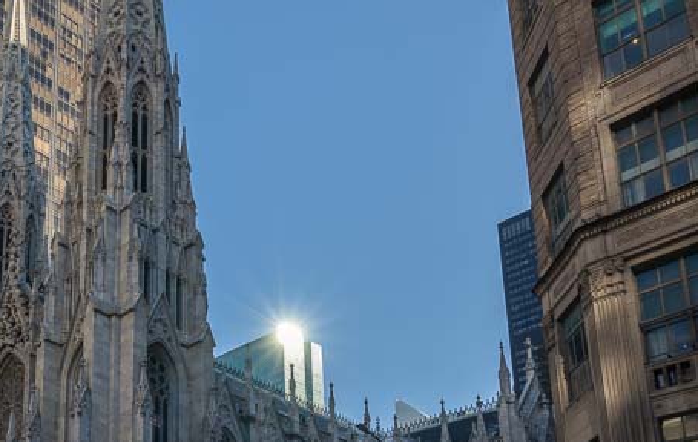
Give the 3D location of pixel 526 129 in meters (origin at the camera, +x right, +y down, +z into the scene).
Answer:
(5.71, -2.92, 32.19)

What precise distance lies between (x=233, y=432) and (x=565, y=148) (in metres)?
31.8

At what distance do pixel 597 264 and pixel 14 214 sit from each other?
1797 inches

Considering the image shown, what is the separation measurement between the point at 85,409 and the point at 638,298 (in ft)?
92.9

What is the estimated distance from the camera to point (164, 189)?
54302 millimetres

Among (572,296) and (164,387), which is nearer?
(572,296)

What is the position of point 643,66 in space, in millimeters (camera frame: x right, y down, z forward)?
(7432, -3881, 25537)

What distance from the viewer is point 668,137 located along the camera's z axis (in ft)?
81.6

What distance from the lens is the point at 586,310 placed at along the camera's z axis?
25.0 meters

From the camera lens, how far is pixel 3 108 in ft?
211

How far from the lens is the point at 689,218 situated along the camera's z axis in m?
23.4

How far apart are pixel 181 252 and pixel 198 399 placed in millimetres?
8576

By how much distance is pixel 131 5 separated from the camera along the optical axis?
194ft

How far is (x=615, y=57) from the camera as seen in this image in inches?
1047

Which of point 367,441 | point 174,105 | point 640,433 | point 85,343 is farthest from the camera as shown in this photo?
point 367,441

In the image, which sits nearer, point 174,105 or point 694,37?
point 694,37

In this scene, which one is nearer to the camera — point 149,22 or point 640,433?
point 640,433

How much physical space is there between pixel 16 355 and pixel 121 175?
12489 millimetres

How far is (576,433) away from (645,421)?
3869mm

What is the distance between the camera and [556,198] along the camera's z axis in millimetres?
29487

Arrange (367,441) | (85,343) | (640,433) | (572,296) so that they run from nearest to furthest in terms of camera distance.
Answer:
(640,433) → (572,296) → (85,343) → (367,441)

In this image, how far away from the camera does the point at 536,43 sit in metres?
31.0

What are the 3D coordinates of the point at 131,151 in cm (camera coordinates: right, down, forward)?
(-1216, -387, 5380)
